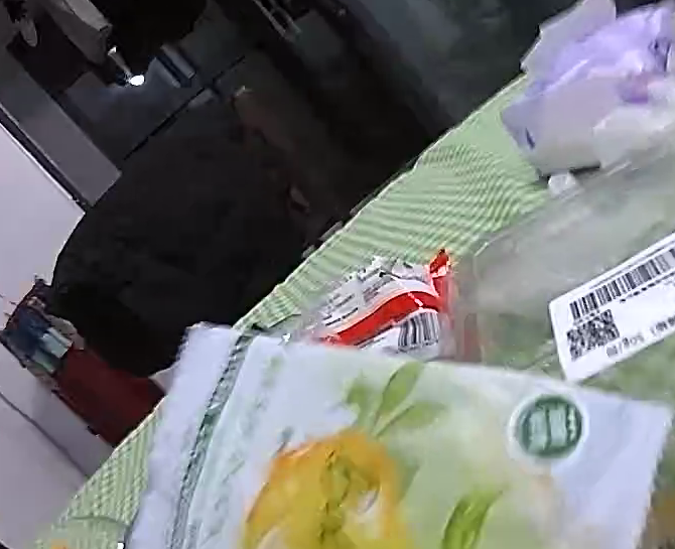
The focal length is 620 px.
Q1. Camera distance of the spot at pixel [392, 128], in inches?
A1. 137.3

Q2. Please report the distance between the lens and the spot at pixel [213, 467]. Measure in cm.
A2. 18.4

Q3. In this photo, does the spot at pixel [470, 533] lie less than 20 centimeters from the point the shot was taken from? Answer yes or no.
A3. yes

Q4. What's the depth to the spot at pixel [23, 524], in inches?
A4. 51.4

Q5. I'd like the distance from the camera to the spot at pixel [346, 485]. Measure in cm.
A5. 14.5

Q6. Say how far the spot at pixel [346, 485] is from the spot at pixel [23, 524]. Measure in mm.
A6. 1500

